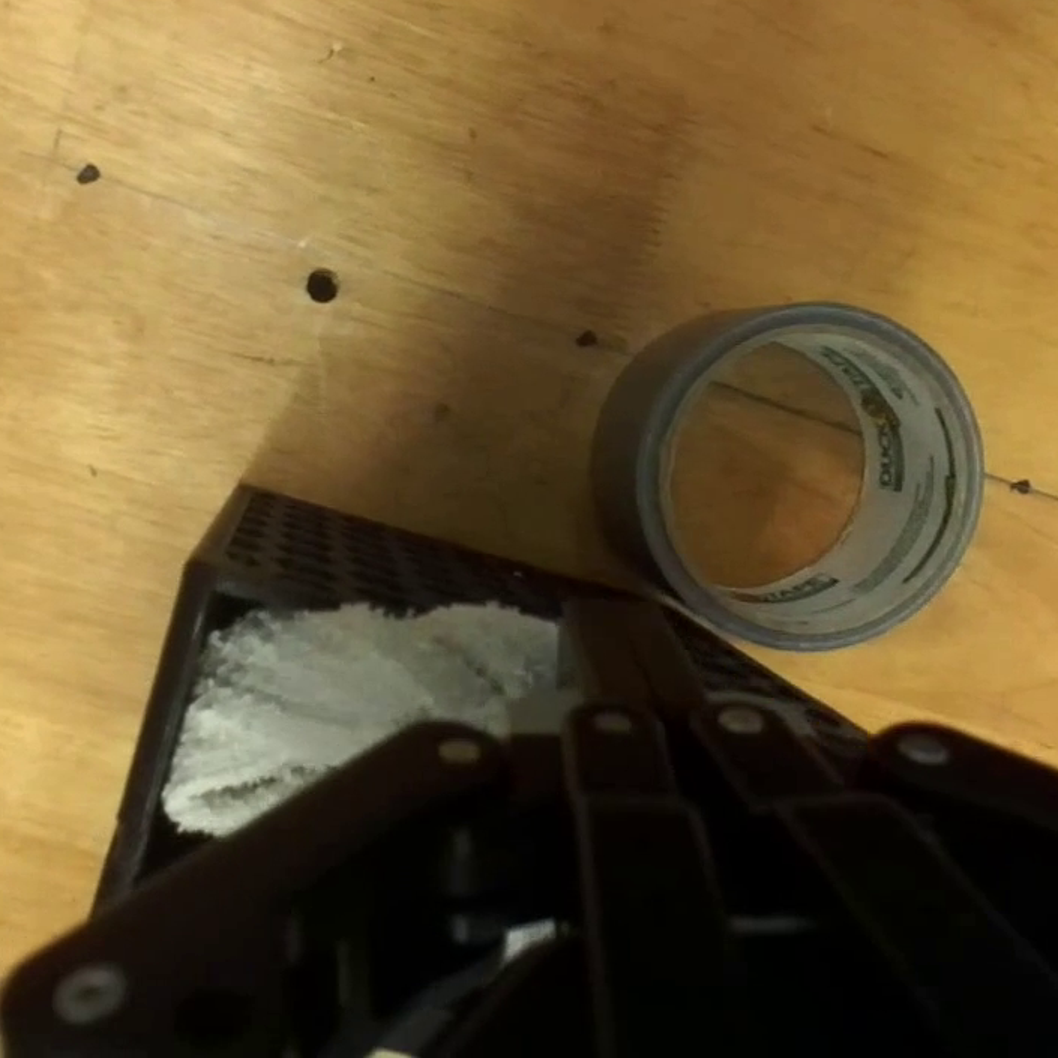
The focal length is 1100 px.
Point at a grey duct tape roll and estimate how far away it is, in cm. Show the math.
Position in the image: (854, 595)
Edges: (787, 306), (787, 649)
Size in the image = 649 - 306 = 343 px
True size ~ 8.8 cm
Distance from the camera = focal length * true size / size in the image = 1100 * 8.8 / 343 = 28.2 cm
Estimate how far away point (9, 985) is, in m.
0.086
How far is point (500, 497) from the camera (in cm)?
32.4
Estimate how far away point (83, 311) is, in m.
0.306
